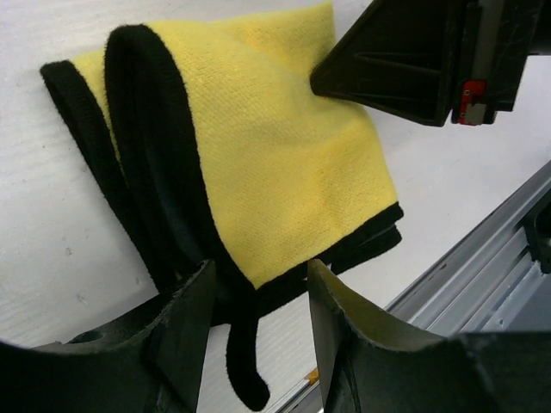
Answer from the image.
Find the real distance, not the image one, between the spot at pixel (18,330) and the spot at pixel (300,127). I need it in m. ~0.156 m
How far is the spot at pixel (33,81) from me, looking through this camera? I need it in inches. ~5.3 in
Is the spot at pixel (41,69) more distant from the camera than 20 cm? No
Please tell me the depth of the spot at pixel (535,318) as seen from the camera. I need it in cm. ~34.6 cm
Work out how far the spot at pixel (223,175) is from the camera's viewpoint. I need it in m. ~0.160 m
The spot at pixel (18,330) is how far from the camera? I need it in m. ~0.135 m
